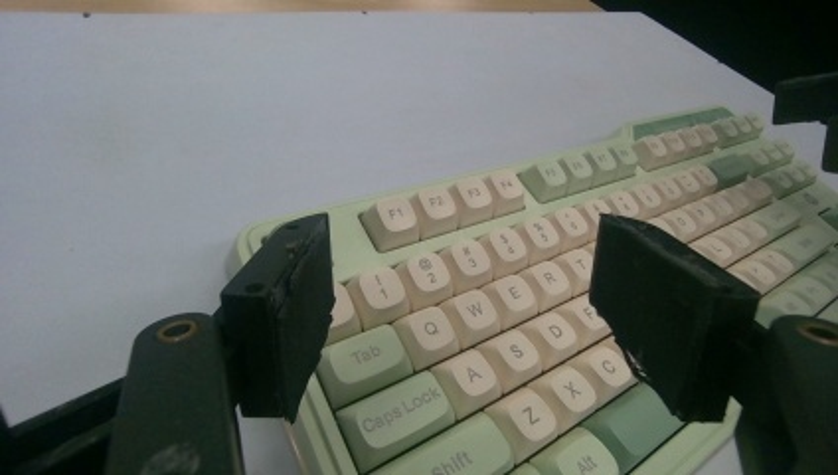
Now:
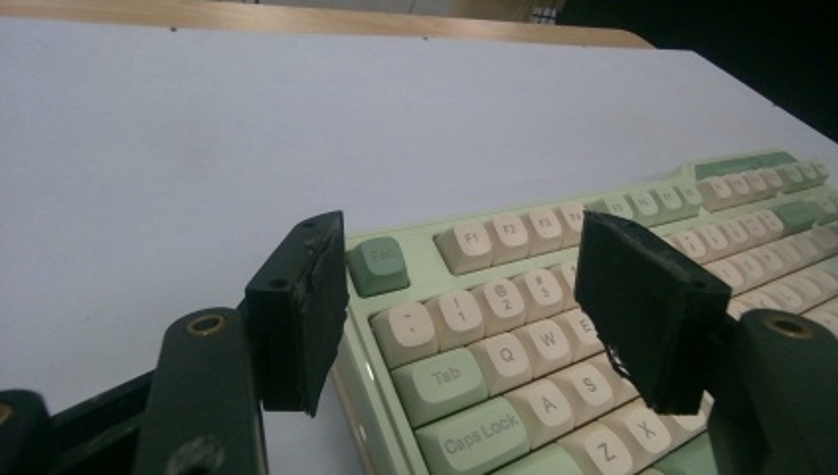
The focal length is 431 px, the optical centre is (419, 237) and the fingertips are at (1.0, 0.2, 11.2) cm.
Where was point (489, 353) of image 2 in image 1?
[412, 328]
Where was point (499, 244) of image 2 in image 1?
[425, 217]
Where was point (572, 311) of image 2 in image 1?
[502, 279]
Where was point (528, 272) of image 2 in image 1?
[455, 243]
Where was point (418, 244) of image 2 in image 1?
[342, 224]
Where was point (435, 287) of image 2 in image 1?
[359, 267]
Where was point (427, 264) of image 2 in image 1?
[352, 243]
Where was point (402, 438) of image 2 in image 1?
[321, 421]
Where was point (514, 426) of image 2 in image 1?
[436, 399]
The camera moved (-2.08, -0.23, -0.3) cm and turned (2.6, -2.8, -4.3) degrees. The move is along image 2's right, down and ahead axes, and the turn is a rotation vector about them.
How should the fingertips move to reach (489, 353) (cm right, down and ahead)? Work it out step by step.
Match in image 1: (412, 328)
Lens distortion: small
With the camera's turn undone = (412, 328) rotated by (-2.6, 2.8, 4.3) degrees = (425, 349)
Parallax in x = 425 - 489 = -64 px
Pixels from centre = 425 - 419 = 6 px
Depth = (focal length * move right - pixels from centre * move ahead) / parallax = (431 * (-2.08) - 6 * (-0.3)) / (-64) = (-896.48 - (-1.8)) / (-64) = -894.68 / (-64) = 14.0 cm
Right of the camera = (x - centre x) * depth / focal length = (489 - 419) * 14.0 / 431 = 2.3 cm
Down from the camera = (y - centre y) * depth / focal length = (353 - 237) * 14.0 / 431 = 3.8 cm
Offset = (right, down, depth) - fingertips = (2.3, 3.8, 14.0) - (1.0, 0.2, 11.2) = (1.3, 3.6, 2.8) cm
Is that point where the fingertips would close? no
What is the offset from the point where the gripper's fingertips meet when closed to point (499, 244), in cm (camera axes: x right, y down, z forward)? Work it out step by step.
Match in image 1: (425, 217)
Lens distortion: small
With the camera's turn undone = (425, 217) rotated by (-2.6, 2.8, 4.3) degrees = (447, 238)
Parallax in x = 447 - 499 = -52 px
Pixels from centre = 447 - 419 = 28 px
Depth = (focal length * move right - pixels from centre * move ahead) / parallax = (431 * (-2.08) - 28 * (-0.3)) / (-52) = (-896.48 - (-8.4)) / (-52) = -888.08 / (-52) = 17.1 cm
Right of the camera = (x - centre x) * depth / focal length = (499 - 419) * 17.1 / 431 = 3.2 cm
Down from the camera = (y - centre y) * depth / focal length = (244 - 237) * 17.1 / 431 = 0.3 cm
Offset = (right, down, depth) - fingertips = (3.2, 0.3, 17.1) - (1.0, 0.2, 11.2) = (2.2, 0.1, 5.9) cm
Is that point where the fingertips would close? no
